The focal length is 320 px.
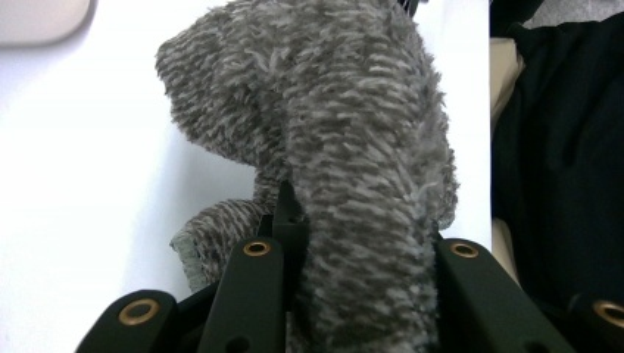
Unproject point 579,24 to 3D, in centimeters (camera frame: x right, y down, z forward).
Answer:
(30.7, -17.6, 36.5)

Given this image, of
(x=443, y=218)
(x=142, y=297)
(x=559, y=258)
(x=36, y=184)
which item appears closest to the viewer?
(x=142, y=297)

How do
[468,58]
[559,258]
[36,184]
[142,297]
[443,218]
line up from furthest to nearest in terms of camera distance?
[559,258], [468,58], [36,184], [443,218], [142,297]

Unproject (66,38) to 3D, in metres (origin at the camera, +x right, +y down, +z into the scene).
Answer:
(-0.154, -0.087, 0.199)

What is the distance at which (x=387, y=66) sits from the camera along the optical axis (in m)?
0.07

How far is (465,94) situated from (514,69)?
165 mm

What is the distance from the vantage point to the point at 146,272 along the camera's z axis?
17.4 cm

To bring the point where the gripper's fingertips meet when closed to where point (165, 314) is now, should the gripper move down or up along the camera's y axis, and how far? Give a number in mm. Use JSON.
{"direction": "down", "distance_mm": 18}

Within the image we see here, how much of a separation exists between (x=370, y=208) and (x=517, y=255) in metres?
0.28

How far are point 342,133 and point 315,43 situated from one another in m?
0.03

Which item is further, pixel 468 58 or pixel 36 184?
pixel 468 58

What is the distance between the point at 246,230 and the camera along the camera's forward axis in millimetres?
104

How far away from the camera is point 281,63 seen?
0.276 ft

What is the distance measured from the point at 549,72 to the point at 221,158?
30.3cm

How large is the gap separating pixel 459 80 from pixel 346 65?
167 millimetres

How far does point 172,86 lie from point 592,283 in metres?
0.29

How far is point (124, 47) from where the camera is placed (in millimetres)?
200

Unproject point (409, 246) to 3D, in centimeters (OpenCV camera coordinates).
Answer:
(2.1, 1.5, 6.7)

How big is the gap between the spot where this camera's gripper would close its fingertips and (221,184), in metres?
0.10

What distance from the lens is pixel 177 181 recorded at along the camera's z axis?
186 mm

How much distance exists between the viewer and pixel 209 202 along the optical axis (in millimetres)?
185

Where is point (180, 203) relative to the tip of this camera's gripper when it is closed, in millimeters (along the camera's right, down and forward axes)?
(-85, 8, 69)

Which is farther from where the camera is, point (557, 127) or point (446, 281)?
point (557, 127)

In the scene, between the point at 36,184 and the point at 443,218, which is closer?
the point at 443,218

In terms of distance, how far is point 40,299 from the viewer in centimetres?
16.8

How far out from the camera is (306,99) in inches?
3.09

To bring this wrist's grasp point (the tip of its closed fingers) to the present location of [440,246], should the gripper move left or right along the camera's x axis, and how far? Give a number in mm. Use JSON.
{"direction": "right", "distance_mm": 21}
